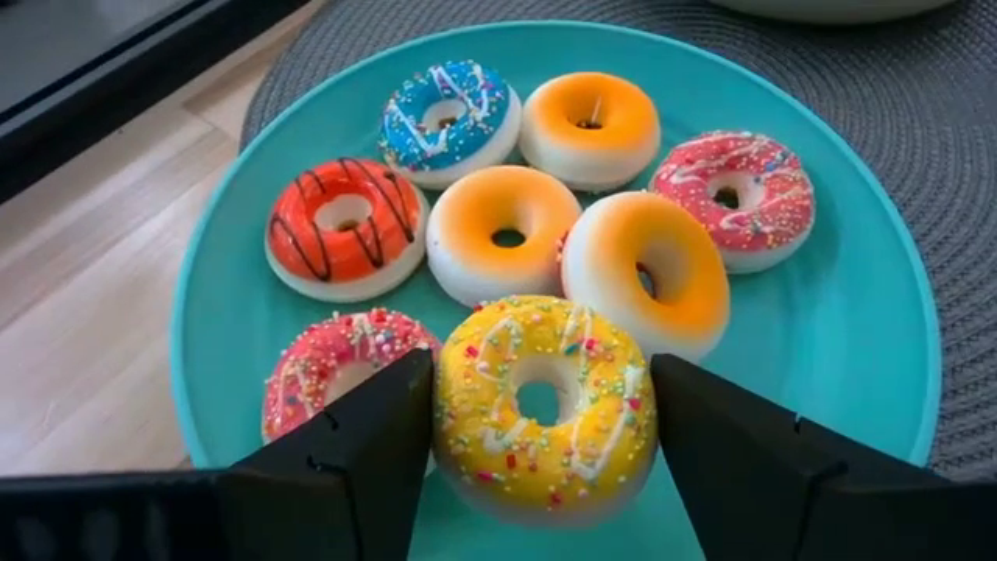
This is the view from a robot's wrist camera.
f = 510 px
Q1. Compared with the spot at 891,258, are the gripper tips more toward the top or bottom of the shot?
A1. Bottom.

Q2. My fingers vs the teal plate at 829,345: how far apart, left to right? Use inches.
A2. 3.1in to the right.

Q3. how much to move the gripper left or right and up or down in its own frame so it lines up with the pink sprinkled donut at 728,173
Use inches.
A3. 2.3in to the right; 1.4in up.

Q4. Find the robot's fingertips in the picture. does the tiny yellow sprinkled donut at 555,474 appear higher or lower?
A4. Lower.

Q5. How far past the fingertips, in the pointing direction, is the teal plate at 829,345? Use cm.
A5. 2.7cm.

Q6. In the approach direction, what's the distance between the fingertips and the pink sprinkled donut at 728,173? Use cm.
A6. 6.2cm.

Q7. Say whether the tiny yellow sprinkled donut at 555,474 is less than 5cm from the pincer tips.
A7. Yes.

